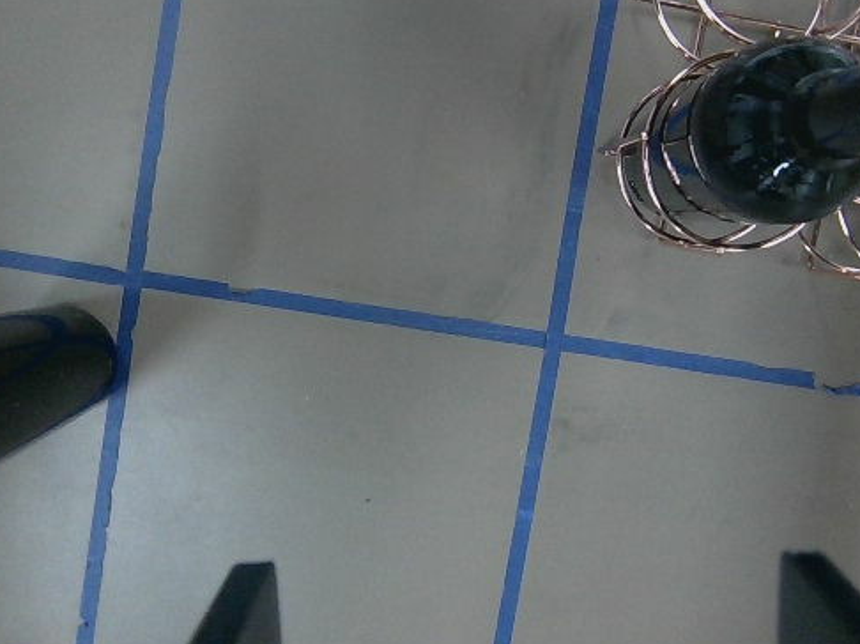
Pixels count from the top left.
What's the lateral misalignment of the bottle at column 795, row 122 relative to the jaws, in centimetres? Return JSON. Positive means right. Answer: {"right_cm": 10.3}
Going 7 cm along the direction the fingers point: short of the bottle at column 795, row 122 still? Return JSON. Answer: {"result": true}
